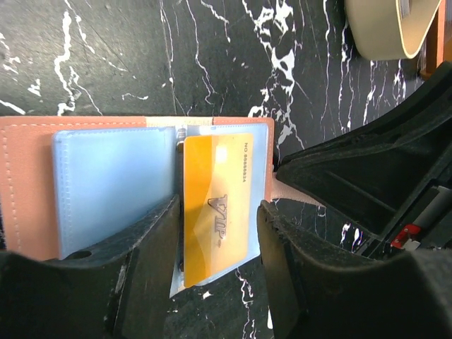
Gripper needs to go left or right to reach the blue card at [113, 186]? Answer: Left.
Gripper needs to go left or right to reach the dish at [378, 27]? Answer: Right.
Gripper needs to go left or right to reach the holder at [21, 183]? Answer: Left.
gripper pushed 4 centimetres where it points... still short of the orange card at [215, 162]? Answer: No.
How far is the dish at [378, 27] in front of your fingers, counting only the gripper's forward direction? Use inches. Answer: 6.2 inches.
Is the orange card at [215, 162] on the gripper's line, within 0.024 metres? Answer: Yes.
